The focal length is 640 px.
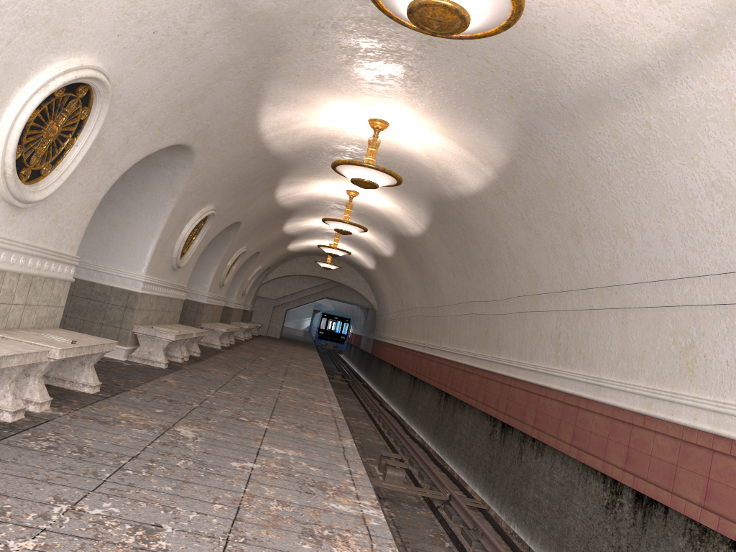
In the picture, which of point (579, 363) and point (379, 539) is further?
point (579, 363)

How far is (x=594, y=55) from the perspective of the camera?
5.08m

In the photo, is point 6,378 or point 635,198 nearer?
point 6,378

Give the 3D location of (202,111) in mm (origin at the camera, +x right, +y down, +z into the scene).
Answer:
(-1820, -1812, 7001)

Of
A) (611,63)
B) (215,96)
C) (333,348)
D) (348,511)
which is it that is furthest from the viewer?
(333,348)

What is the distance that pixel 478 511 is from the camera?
9.26 metres

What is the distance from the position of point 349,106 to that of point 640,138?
13.3 feet

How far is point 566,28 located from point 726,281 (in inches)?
91.7

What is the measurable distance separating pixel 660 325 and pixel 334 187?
8.64 metres

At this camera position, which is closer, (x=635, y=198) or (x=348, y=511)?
(x=348, y=511)

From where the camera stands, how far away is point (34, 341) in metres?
4.80

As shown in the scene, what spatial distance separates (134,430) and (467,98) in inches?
189

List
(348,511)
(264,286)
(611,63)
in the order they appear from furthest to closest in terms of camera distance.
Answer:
(264,286) → (611,63) → (348,511)

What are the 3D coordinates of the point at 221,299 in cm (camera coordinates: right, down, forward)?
(-398, 63, 1725)

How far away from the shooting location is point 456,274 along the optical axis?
13.1m

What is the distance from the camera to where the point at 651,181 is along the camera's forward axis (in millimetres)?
5510

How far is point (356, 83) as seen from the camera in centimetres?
751

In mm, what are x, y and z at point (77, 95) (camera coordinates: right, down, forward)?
(-2193, -1367, 4820)

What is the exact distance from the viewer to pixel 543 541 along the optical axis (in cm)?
756

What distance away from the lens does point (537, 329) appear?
886 cm

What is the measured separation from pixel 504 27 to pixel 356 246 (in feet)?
57.8

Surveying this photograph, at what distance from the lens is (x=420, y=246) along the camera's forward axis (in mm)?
14753

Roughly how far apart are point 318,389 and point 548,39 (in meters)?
7.36
